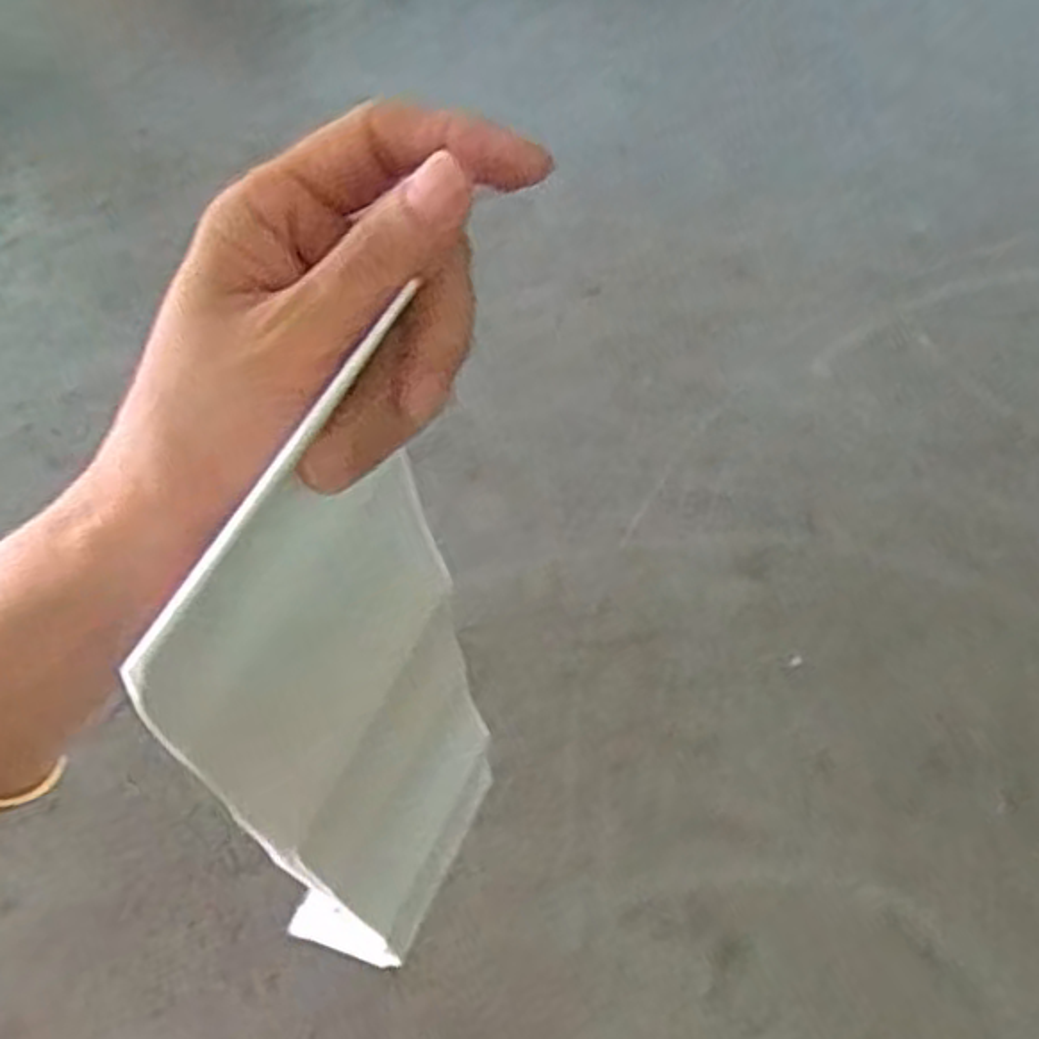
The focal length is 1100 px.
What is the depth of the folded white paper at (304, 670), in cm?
38.1
